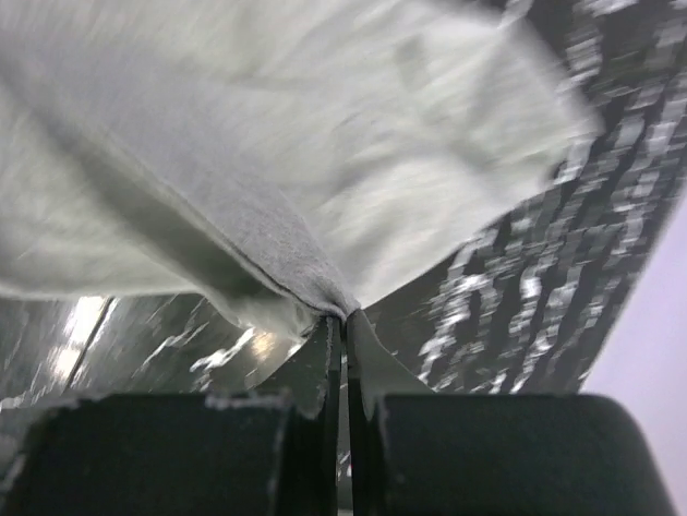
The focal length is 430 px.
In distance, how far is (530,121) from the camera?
0.347 m

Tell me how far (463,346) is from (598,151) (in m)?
0.233

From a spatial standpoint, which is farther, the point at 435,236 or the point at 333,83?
the point at 435,236

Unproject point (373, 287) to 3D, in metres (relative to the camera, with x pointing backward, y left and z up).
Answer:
(-0.316, -0.022, -0.022)

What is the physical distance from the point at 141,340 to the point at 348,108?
0.647 feet

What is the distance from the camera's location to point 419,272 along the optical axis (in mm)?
340

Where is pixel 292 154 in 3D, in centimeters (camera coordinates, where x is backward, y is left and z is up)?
(-27.1, 3.2, 6.5)

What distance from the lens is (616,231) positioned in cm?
46.3

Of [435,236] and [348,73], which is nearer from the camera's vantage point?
[348,73]

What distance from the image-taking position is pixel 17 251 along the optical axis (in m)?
0.218

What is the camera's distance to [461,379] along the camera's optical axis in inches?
15.99

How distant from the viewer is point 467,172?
32.8 centimetres

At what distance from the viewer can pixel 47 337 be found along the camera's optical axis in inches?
9.36

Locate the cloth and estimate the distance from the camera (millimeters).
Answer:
[324,140], 278 millimeters

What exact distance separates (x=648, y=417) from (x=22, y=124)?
0.663 m

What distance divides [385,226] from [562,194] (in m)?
0.210

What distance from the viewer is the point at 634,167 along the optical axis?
1.471 feet

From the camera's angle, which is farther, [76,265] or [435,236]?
[435,236]
